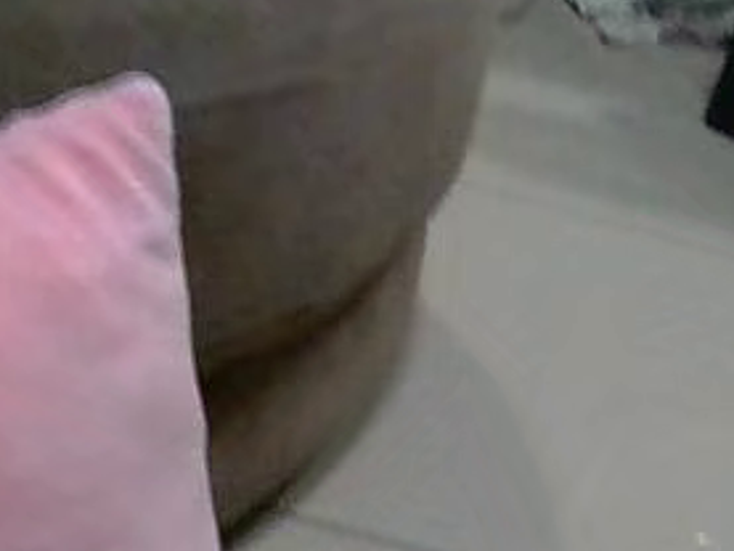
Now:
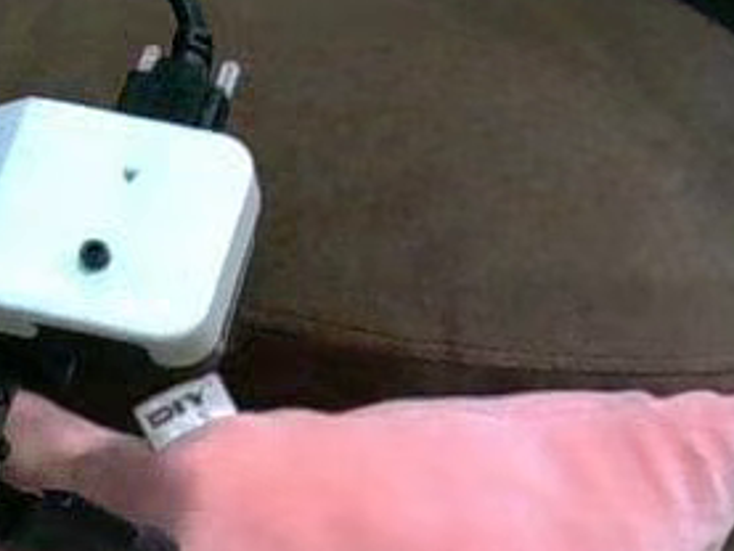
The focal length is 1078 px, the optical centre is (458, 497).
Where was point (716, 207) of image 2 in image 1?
out of view
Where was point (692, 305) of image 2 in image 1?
[110, 46]
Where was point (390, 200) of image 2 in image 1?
out of view
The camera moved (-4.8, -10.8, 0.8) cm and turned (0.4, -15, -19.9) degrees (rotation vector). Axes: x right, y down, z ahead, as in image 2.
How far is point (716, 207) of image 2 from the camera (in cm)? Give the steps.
Same point in image 1: out of view, so can't triangulate
Depth by eye ≈ 40.3 cm
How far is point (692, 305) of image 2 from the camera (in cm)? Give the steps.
Same point in image 1: (110, 46)
Lens distortion: small
Without the rotation = (110, 46) rotated by (-0.4, 15, 19.9) degrees = (563, 27)
Shift in y = 27 - 305 = -278 px
Pixels from centre = 27 - 497 = -470 px
Depth = (focal length · move down - pixels from centre · move ahead) / shift = (1078 · (-10.8) - (-470) · 0.8) / (-278) = (-11642.4 - (-376)) / (-278) = -11266.4 / (-278) = 40.5 cm
